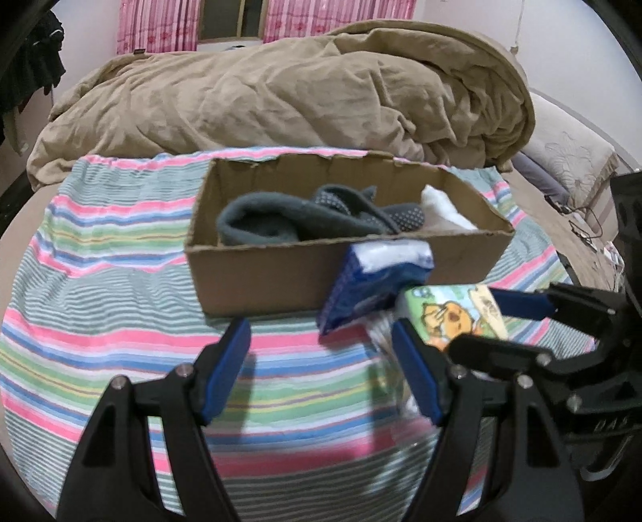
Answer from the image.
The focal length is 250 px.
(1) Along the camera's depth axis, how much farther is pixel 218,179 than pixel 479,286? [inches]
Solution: ~2.4 inches
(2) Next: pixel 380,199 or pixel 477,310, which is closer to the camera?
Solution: Pixel 477,310
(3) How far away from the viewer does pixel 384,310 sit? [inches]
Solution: ~6.1 inches
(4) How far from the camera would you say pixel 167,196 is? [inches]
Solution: ~9.6 inches
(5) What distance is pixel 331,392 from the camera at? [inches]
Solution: ~5.3 inches
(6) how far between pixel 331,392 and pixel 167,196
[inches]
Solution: ~10.5 inches
